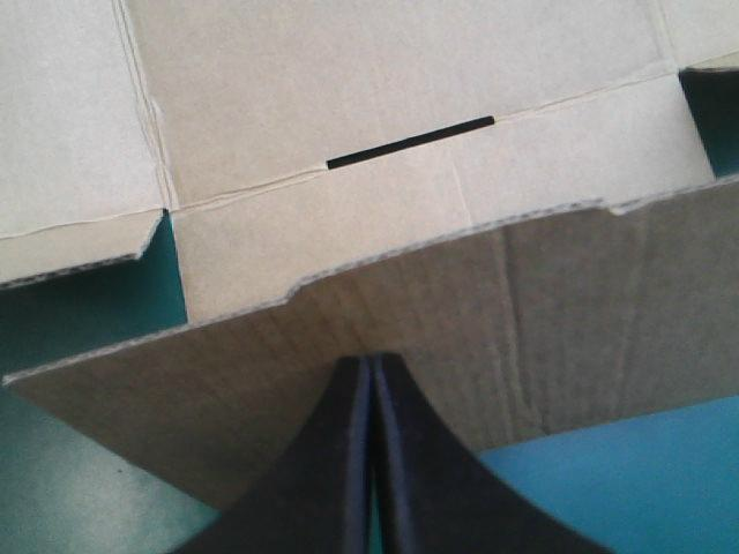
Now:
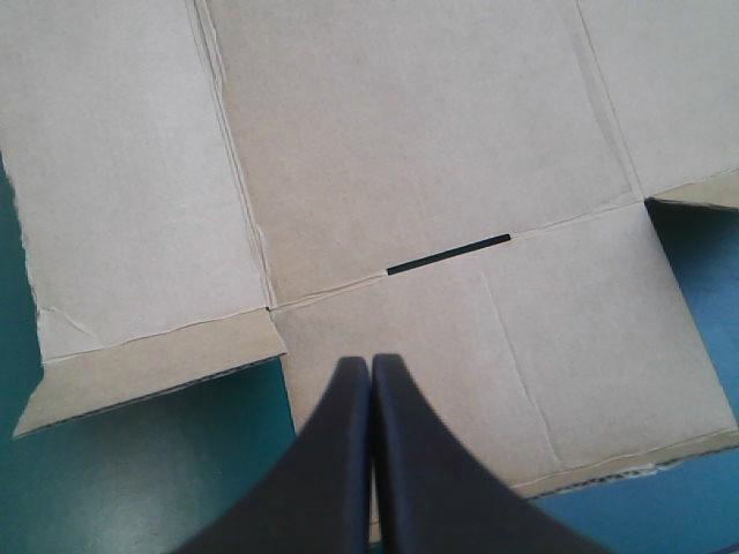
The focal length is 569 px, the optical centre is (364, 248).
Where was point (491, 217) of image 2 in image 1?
[470, 93]
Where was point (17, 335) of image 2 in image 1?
out of view
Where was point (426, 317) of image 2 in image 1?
[377, 226]
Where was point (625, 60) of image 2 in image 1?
out of view
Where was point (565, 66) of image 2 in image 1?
out of view
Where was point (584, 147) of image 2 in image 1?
out of view
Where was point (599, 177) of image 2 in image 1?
[620, 39]
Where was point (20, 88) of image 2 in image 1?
out of view
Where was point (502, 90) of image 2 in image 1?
out of view
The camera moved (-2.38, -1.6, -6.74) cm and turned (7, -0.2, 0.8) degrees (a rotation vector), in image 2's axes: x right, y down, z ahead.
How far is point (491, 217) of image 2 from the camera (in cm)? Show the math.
Same point in image 1: (470, 93)
Lens distortion: small
Corrected for the turn = (470, 93) rotated by (-7, 0.2, -0.8) degrees = (468, 164)
Parallax in y = 164 - 217 = -53 px
Pixels from centre = 164 - 248 = -84 px
Depth = (focal length * move down - pixels from centre * move ahead) / parallax = (569 * (-1.6) - (-84) * (-6.74)) / (-53) = (-910.4 - 566.16) / (-53) = -1476.56 / (-53) = 27.9 cm
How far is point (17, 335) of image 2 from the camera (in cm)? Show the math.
Same point in image 1: out of view, so can't triangulate
Estimated depth ≈ 26.4 cm
